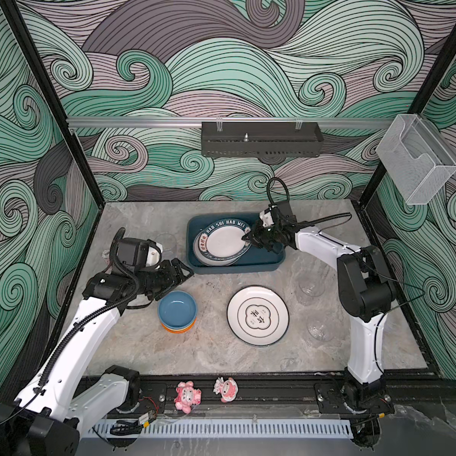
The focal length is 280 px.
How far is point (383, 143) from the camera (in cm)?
100.6
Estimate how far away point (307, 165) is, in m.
1.154
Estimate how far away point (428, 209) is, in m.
0.915
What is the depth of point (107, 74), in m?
0.876
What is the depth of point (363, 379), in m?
0.632
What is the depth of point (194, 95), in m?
0.936
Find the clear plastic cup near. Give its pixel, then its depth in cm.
(321, 329), 85.1 cm
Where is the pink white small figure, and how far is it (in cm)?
(228, 390), 73.3 cm
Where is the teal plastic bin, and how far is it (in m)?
(258, 260), 1.007 m
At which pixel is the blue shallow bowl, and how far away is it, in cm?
(175, 310), 84.0 cm
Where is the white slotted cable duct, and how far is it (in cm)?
(166, 428), 71.1 cm
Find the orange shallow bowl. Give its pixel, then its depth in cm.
(169, 329), 80.9 cm
